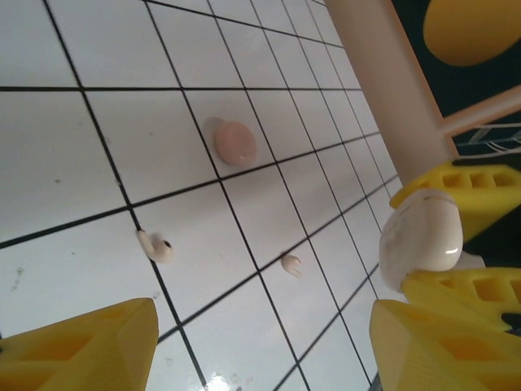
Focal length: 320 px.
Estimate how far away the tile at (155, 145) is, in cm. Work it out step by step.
Physical size ≈ 9.6 cm
Opposite edges: (134, 91), (174, 191)
Apparent size = √((174 − 134)² + (191 − 91)²) = 108 px
Distance = focal length × physical size / apparent size = 320 × 9.6 / 108 = 28.4 cm
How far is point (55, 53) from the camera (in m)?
0.24
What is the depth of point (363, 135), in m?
0.62
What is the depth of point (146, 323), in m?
0.09
